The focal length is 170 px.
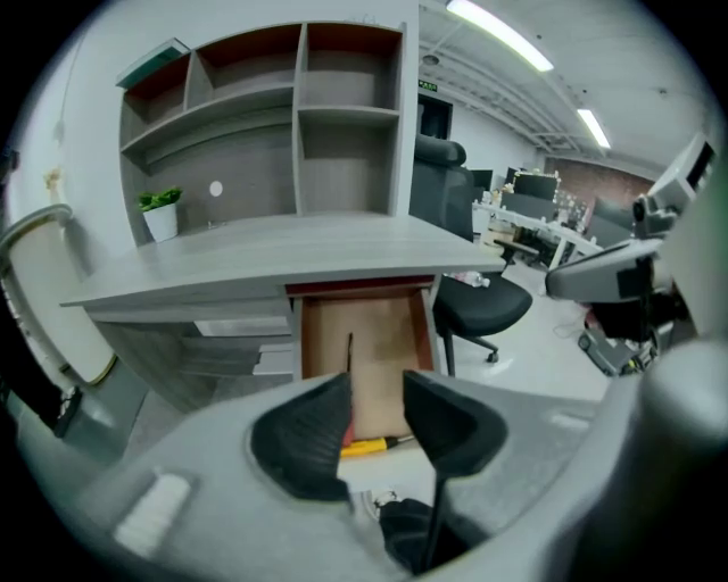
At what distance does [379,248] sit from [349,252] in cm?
4.2

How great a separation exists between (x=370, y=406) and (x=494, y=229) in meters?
2.67

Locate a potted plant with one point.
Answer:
[160, 211]

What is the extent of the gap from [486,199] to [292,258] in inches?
112.71

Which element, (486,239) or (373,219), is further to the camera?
(486,239)

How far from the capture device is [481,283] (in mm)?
678

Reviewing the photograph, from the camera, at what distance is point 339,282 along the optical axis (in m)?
0.21

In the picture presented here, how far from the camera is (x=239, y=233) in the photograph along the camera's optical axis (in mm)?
286

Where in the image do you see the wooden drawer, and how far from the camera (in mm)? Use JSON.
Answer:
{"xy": [381, 331], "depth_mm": 275}

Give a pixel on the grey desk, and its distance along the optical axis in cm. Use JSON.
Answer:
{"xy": [284, 256], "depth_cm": 18.2}

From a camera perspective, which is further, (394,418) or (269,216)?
(269,216)

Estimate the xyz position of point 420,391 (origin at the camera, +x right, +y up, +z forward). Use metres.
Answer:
(0.026, -0.055, 0.080)

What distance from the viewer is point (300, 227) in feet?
1.01

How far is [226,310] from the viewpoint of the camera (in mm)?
191

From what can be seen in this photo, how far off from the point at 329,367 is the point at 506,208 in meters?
2.55

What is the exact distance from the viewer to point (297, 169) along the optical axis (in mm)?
337

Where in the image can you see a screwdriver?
(367, 447)

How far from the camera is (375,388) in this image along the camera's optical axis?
0.24 meters

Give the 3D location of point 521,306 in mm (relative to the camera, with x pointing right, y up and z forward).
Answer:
(617, -79, 568)

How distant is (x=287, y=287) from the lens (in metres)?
0.20

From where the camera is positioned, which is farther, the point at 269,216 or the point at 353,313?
the point at 269,216
